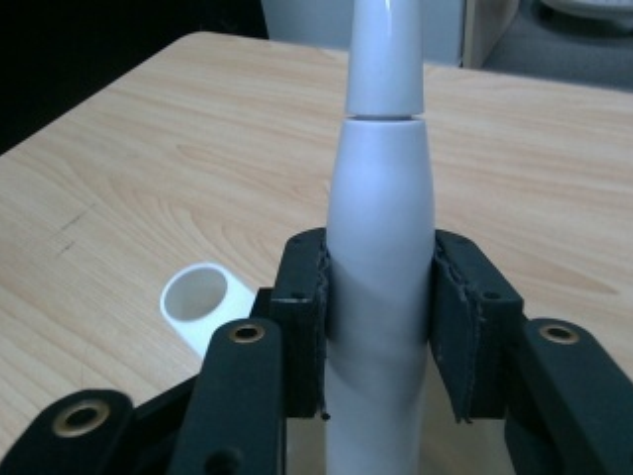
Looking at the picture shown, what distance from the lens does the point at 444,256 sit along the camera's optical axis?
93mm

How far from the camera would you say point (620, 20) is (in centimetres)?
146.0

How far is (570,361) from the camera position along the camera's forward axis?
61 millimetres

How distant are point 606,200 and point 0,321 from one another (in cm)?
37.0

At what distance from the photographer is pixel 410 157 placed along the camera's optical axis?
87mm

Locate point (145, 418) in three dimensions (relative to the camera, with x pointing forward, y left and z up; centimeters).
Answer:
(6.4, 2.5, -2.7)

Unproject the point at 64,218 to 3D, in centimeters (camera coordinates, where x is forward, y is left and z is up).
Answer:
(32.5, 18.5, 1.4)

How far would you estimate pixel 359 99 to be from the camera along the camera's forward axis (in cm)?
8.9

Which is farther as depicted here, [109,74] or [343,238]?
[109,74]

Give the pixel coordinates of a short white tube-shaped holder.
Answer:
[202, 297]

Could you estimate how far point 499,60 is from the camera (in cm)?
143.7

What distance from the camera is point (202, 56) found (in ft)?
1.534

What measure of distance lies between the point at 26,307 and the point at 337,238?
260mm

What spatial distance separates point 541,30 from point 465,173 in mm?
1603

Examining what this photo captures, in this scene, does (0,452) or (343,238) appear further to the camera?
(0,452)

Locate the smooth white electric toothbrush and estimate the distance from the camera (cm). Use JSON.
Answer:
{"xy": [376, 238], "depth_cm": 8.8}

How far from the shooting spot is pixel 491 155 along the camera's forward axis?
0.941 feet

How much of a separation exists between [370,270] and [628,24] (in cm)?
189.0

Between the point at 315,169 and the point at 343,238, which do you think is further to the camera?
the point at 315,169
